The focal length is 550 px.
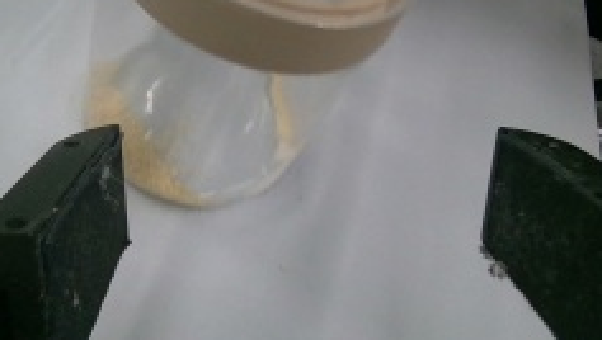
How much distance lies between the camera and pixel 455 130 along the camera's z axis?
0.25 meters

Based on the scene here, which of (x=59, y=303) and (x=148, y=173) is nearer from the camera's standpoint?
(x=59, y=303)

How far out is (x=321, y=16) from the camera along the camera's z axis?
0.387ft

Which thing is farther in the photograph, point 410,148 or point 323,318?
point 410,148

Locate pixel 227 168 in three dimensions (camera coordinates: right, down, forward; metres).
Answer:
(-0.027, -0.001, 0.198)

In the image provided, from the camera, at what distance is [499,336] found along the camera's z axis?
20.8cm

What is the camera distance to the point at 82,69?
0.639 feet

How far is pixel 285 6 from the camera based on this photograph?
11.4 centimetres

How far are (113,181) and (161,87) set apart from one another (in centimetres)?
11.4

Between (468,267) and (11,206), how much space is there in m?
0.18

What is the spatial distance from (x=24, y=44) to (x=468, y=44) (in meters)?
0.21

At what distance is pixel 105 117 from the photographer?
188mm

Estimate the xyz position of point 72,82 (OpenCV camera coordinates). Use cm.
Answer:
(-8.2, -3.2, 19.1)

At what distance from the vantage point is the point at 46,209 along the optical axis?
73mm

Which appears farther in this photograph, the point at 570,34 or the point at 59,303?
the point at 570,34

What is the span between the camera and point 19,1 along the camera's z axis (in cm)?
19.9

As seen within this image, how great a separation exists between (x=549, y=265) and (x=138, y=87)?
0.504 feet
